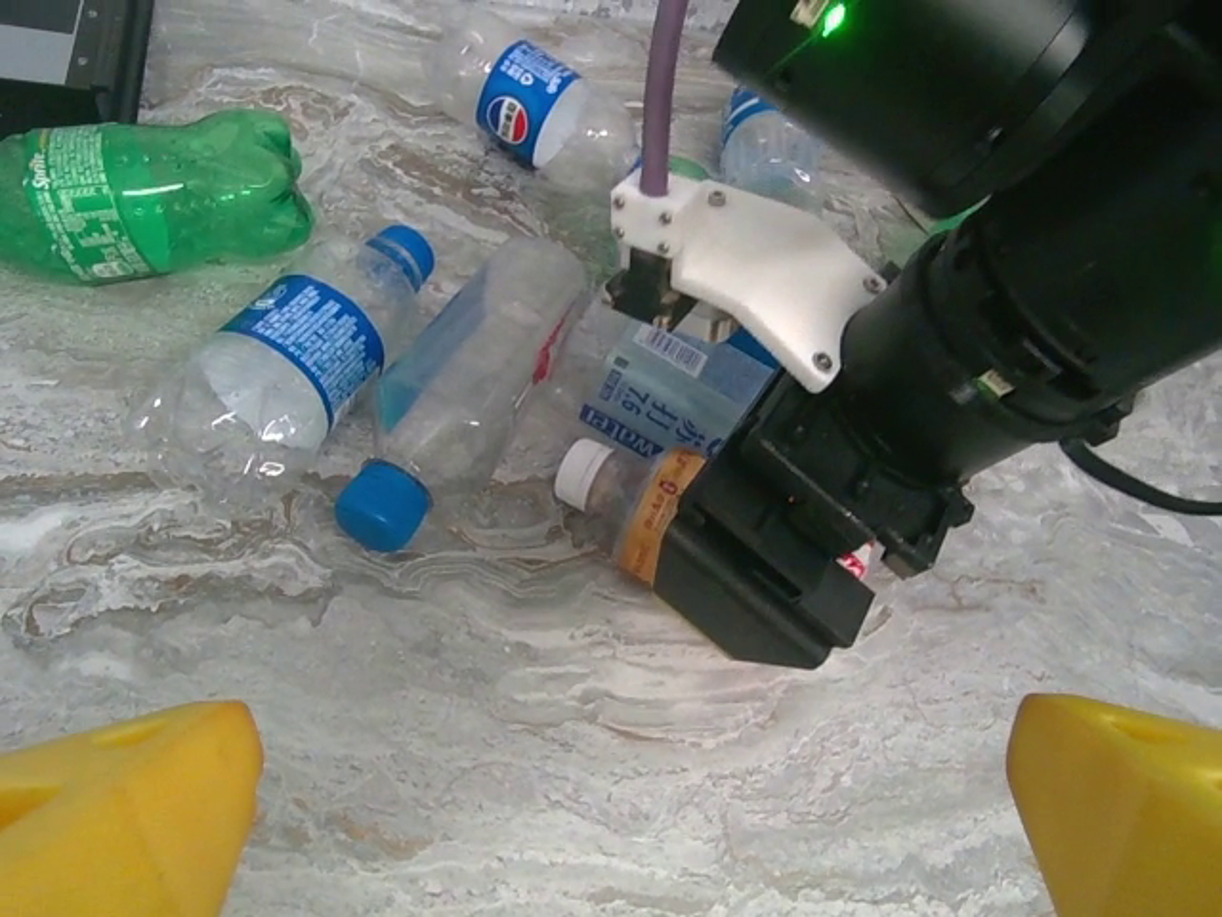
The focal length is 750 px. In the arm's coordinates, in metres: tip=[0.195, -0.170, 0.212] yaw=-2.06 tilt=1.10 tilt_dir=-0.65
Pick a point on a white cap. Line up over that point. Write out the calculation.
White cap: at (587, 457)
Where the gripper would land: (447, 900)
Offset right in the picture ≈ 0.033 m
Offset up in the picture ≈ 0.164 m
Picture right, in the arm's axes = (cos(yaw), sin(yaw)) = (cos(-2.06), sin(-2.06)) = (-0.470, -0.883)
Picture up, in the arm's axes = (-sin(yaw), cos(yaw)) = (0.883, -0.470)
Move = offset right * picture right + offset up * picture up = 0.033 * (-0.470, -0.883) + 0.164 * (0.883, -0.470) = (0.129, -0.106) m
New position = tip + move = (0.195, -0.170) + (0.129, -0.106) = (0.324, -0.276) m
Length of the move = sqrt(0.129^2 + (-0.106)^2) = 0.167 m
Lined up already (within 0.02 m)? 0.167 >= 0.02, so no
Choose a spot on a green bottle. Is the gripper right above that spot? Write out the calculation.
Green bottle: at (111, 201)
Where the gripper would land: (447, 900)
Offset right in the picture ≈ -0.171 m
Offset up in the picture ≈ 0.228 m
Picture right, in the arm's axes = (cos(yaw), sin(yaw)) = (cos(-2.06), sin(-2.06)) = (-0.470, -0.883)
Picture up, in the arm's axes = (-sin(yaw), cos(yaw)) = (0.883, -0.470)
Move = offset right * picture right + offset up * picture up = -0.171 * (-0.470, -0.883) + 0.228 * (0.883, -0.470) = (0.282, 0.044) m
New position = tip + move = (0.195, -0.170) + (0.282, 0.044) = (0.477, -0.126) m
Length of the move = sqrt(0.282^2 + 0.044^2) = 0.285 m
Lined up (within 0.02 m)? 0.285 >= 0.02, so no
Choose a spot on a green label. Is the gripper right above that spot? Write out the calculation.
Green label: at (69, 191)
Where the gripper would land: (447, 900)
Offset right in the picture ≈ -0.184 m
Offset up in the picture ≈ 0.227 m
Picture right, in the arm's axes = (cos(yaw), sin(yaw)) = (cos(-2.06), sin(-2.06)) = (-0.470, -0.883)
Picture up, in the arm's axes = (-sin(yaw), cos(yaw)) = (0.883, -0.470)
Move = offset right * picture right + offset up * picture up = -0.184 * (-0.470, -0.883) + 0.227 * (0.883, -0.470) = (0.287, 0.056) m
New position = tip + move = (0.195, -0.170) + (0.287, 0.056) = (0.482, -0.114) m
Length of the move = sqrt(0.287^2 + 0.056^2) = 0.292 m
Lined up (within 0.02 m)? 0.292 >= 0.02, so no
